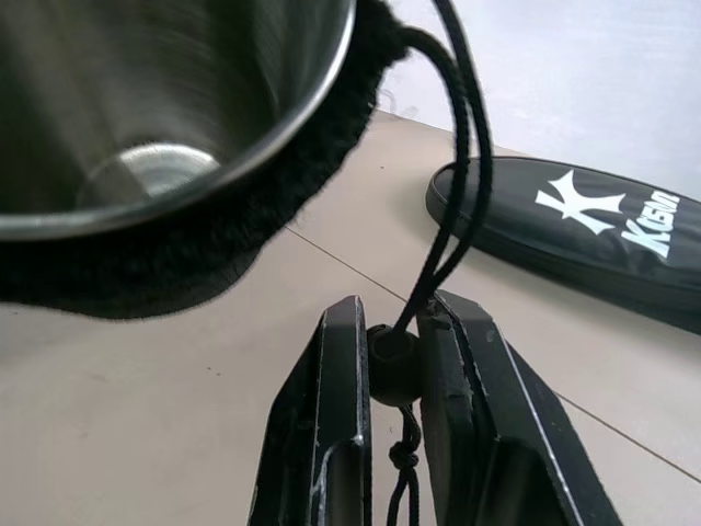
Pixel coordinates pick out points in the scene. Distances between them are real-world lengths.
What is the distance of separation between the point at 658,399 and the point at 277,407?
0.724 ft

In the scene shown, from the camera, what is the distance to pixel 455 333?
78 mm

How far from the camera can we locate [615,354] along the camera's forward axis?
23.4cm

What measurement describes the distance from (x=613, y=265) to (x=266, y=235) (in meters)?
0.256

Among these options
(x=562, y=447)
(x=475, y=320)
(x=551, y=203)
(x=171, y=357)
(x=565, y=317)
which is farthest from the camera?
(x=551, y=203)

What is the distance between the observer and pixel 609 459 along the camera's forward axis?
17.7 centimetres

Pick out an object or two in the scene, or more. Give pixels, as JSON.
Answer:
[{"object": "thin black drawstring cord", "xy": [458, 182]}]

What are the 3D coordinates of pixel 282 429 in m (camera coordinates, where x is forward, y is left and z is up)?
(0.063, 0.009, -0.024)

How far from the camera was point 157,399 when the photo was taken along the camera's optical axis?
0.185 metres

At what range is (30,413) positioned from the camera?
175 mm

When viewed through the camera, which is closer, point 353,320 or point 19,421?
point 353,320

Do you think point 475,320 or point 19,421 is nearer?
point 475,320

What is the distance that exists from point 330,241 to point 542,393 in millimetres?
256

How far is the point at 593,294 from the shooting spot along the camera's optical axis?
0.282 m

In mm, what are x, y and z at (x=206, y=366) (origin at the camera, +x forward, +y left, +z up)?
(203, 66, -49)

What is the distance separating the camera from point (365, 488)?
0.198 feet

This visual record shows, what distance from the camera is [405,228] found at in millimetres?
342
